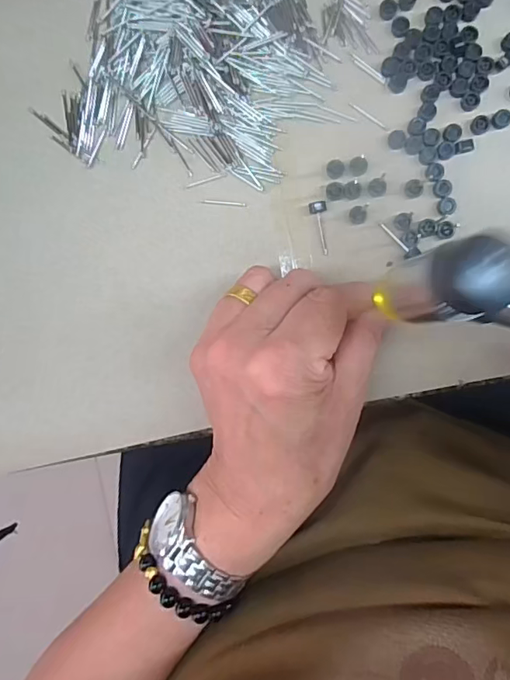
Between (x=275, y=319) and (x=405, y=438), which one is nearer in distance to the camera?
(x=275, y=319)

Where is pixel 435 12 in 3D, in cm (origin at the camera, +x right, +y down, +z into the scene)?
(9.3, -16.8, 23.2)

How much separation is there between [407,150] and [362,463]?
17.1cm

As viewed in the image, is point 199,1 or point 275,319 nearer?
point 275,319

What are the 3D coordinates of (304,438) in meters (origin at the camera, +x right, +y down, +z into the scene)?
(0.021, 0.040, 0.205)

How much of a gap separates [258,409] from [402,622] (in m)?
0.108

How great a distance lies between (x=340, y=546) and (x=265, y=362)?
0.408ft

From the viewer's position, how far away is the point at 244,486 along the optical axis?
22.6cm

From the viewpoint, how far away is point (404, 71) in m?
0.237

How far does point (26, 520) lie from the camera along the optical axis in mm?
2089

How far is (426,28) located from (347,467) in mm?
237

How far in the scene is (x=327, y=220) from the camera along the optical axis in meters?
0.252

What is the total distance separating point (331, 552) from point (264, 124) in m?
0.223

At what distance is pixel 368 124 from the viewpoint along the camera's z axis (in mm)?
243

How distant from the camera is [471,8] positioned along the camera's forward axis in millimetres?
230

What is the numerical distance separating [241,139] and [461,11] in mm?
131

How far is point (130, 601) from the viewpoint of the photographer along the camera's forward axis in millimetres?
260

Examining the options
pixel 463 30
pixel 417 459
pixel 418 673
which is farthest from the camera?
pixel 417 459

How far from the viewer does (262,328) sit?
0.674 ft

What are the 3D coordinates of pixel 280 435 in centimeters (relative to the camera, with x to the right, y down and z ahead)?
(1.1, 3.8, 20.1)

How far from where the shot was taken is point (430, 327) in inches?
9.94

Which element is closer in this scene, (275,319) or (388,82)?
(275,319)

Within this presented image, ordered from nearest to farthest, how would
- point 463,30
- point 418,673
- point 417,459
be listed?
point 418,673, point 463,30, point 417,459
